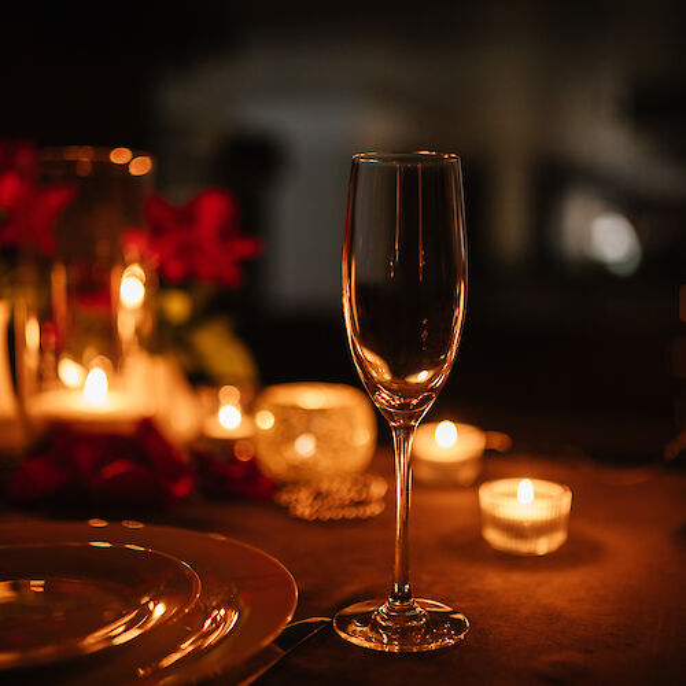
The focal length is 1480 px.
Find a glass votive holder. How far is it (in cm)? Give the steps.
Position in the image: (313, 431)
Edge pixels: (255, 431), (375, 431)
Size in the image = 375 - 255 = 120 px
Real size: about 7.8 cm
Distance from the camera = focal length * real size / size in the image = 1480 * 7.8 / 120 = 96.2 cm
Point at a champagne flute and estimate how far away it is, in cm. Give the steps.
Position in the image: (404, 350)
Edge pixels: (399, 651), (412, 152)
Size in the image = sqrt((412 - 399)^2 + (651 - 152)^2) = 499 px
Real size: about 23.8 cm
Distance from the camera = focal length * real size / size in the image = 1480 * 23.8 / 499 = 70.6 cm
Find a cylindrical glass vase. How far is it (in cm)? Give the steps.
Position in the image: (87, 291)
Edge pixels: (73, 423), (103, 148)
Size in the image = sqrt((103 - 73)^2 + (423 - 148)^2) = 277 px
Real size: about 18.0 cm
Distance from the camera = focal length * real size / size in the image = 1480 * 18.0 / 277 = 96.2 cm
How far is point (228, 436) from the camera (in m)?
0.997
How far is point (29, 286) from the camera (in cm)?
95.8
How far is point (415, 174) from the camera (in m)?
0.701
